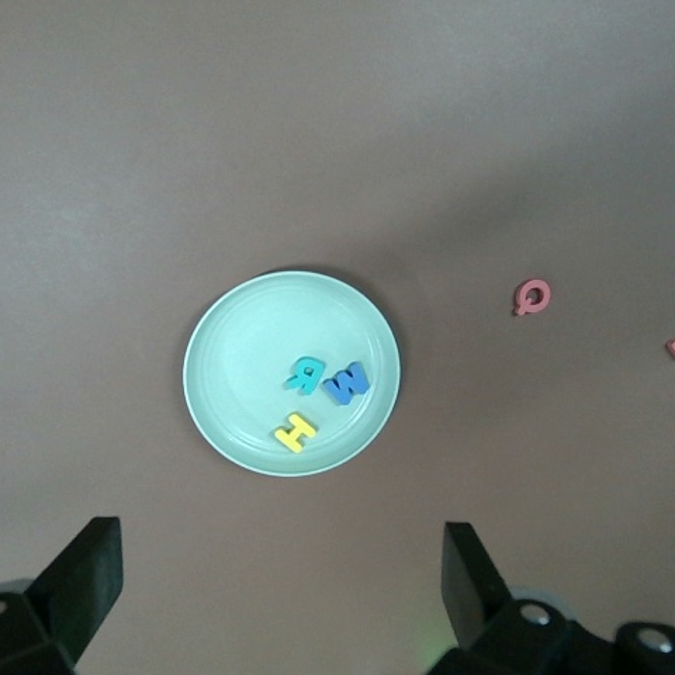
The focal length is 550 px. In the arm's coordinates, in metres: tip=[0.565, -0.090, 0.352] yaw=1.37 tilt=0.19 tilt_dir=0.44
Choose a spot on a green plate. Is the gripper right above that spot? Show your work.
Green plate: pixel (280, 317)
Spot straight below the gripper: (263, 322)
Error right in the picture: about 0.015 m
Error up in the picture: about 0.004 m
Picture right, in the arm's axes = (cos(yaw), sin(yaw)) = (cos(1.37), sin(1.37)) = (0.199, 0.980)
Picture up, in the arm's axes = (-sin(yaw), cos(yaw)) = (-0.980, 0.199)
Move = error right * picture right + error up * picture up = 0.015 * (0.199, 0.980) + 0.004 * (-0.980, 0.199) = (-0.001, 0.015) m
Target = tip + move = (0.565, -0.090) + (-0.001, 0.015) = (0.564, -0.075) m
Length of the move = sqrt((-0.001)^2 + 0.015^2) = 0.015 m
Lined up (within 0.02 m)? 0.015 < 0.02, so yes
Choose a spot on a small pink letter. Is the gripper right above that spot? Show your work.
Small pink letter: pixel (528, 305)
Spot straight below the gripper: (263, 322)
Error right in the picture: about 0.257 m
Error up in the picture: about 0.007 m
Picture right, in the arm's axes = (cos(yaw), sin(yaw)) = (cos(1.37), sin(1.37)) = (0.199, 0.980)
Picture up, in the arm's axes = (-sin(yaw), cos(yaw)) = (-0.980, 0.199)
Move = error right * picture right + error up * picture up = 0.257 * (0.199, 0.980) + 0.007 * (-0.980, 0.199) = (0.044, 0.253) m
Target = tip + move = (0.565, -0.090) + (0.044, 0.253) = (0.609, 0.163) m
Length of the move = sqrt(0.044^2 + 0.253^2) = 0.257 m
Lined up (within 0.02 m)? 0.257 >= 0.02, so no
